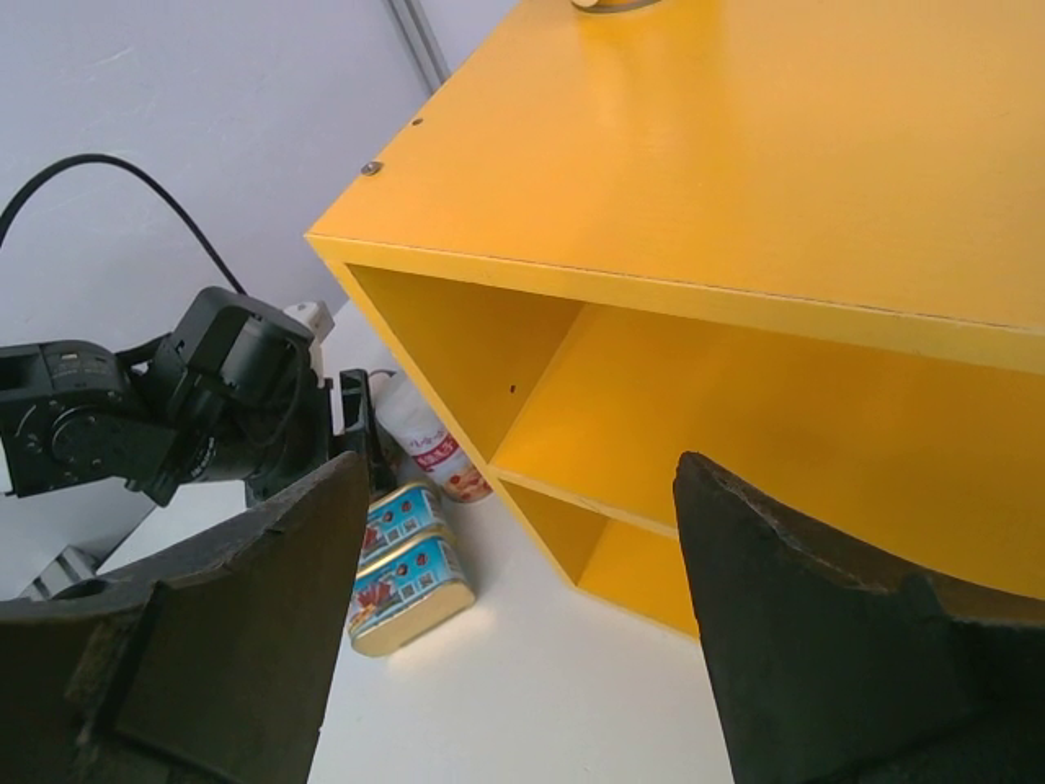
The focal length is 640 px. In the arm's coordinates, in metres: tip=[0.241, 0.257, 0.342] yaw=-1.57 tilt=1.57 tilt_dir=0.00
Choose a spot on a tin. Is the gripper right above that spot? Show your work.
Tin: at (412, 587)
Spot straight below the gripper: (697, 735)
Gap right in the picture ≈ -0.184 m
Gap up in the picture ≈ 0.102 m
Picture right, in the arm's axes = (cos(yaw), sin(yaw)) = (cos(-1.57), sin(-1.57)) = (0.001, -1.000)
Picture up, in the arm's axes = (-sin(yaw), cos(yaw)) = (1.000, 0.001)
Move = gap right × picture right + gap up × picture up = -0.184 × (0.001, -1.000) + 0.102 × (1.000, 0.001) = (0.102, 0.184) m
Goal = tip + move = (0.241, 0.257) + (0.102, 0.184) = (0.343, 0.441) m
Length of the move = √(0.102² + 0.184²) = 0.210 m
Lined up (within 0.02 m)? 0.210 ≥ 0.02, so no
